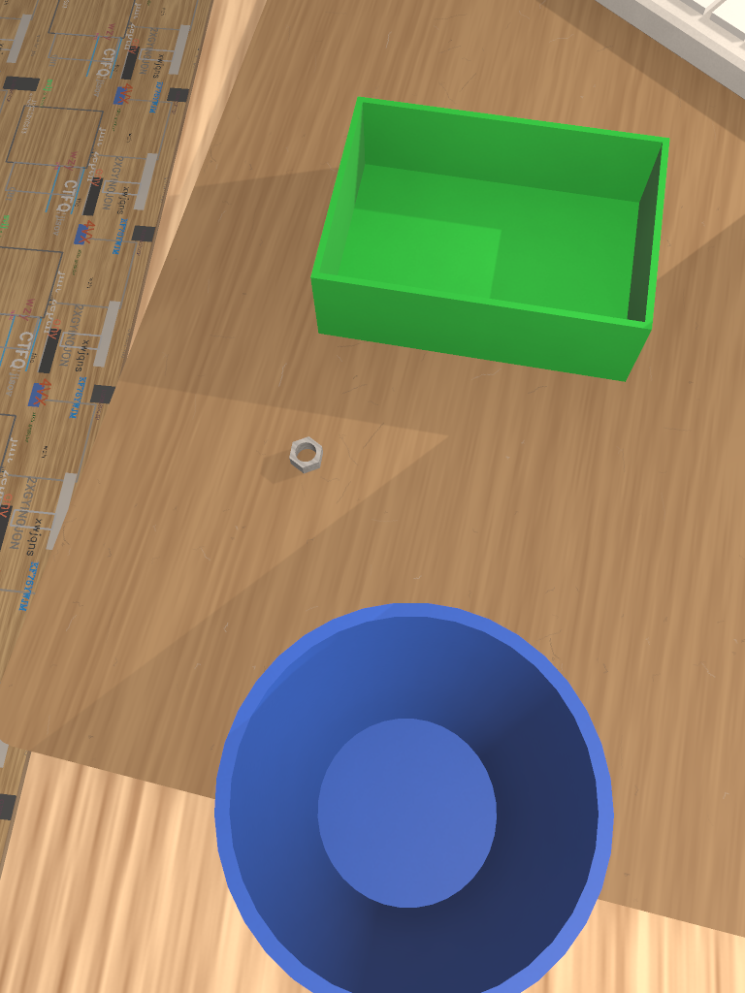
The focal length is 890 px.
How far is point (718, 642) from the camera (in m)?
0.264
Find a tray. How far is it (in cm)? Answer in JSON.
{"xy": [493, 238], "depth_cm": 31.5}
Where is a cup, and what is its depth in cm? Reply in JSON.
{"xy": [413, 806], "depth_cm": 24.6}
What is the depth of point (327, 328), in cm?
30.1
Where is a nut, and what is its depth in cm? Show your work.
Pixel: (303, 446)
Endpoints: (290, 460), (322, 449)
Size in pixels = √((322 − 290)² + (460 − 449)²) = 34 px
Real size ≈ 1.0 cm
Distance = focal length × real size / size in pixels = 890 × 1.0 / 34 = 26.2 cm
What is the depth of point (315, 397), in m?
0.297
